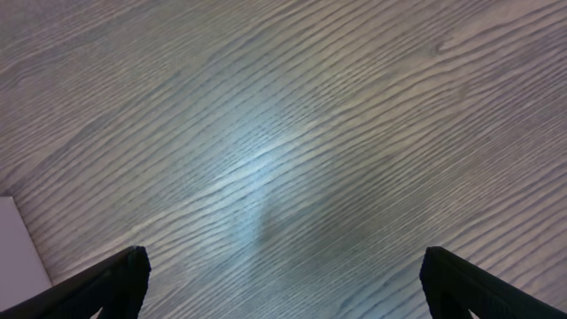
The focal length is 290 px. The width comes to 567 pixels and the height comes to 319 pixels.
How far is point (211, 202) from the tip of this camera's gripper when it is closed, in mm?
205

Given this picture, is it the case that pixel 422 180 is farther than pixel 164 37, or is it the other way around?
pixel 164 37

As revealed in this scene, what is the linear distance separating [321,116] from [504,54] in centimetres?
20.2

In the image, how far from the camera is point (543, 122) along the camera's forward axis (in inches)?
11.29

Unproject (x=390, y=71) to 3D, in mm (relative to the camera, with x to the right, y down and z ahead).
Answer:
(113, -90, 297)

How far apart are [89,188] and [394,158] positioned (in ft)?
1.025

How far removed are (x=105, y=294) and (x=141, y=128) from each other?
0.254 meters

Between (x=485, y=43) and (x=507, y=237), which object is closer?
(x=507, y=237)

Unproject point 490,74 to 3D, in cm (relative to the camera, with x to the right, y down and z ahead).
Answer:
(21.6, -8.6, 29.3)

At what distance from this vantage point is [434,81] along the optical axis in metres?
0.294

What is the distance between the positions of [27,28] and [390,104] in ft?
1.312

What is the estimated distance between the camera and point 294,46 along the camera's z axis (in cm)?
30.2

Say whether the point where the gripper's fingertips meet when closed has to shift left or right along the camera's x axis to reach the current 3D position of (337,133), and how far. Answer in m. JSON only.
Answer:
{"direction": "right", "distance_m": 0.057}

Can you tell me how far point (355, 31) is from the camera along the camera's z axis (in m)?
0.302

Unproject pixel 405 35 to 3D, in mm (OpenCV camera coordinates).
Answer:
(131, -130, 300)

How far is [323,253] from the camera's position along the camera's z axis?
0.279 meters

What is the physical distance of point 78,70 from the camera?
306mm

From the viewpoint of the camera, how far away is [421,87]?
29.4cm

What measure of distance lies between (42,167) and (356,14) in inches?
14.41

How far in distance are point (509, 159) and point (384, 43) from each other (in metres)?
0.171

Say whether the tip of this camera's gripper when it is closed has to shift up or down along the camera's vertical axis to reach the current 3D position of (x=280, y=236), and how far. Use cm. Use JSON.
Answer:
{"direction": "down", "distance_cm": 4.1}

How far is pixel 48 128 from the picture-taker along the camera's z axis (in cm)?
30.0

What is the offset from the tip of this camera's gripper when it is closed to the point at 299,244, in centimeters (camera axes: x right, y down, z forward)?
(1.9, 4.9, 18.6)

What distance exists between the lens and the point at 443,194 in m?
0.282
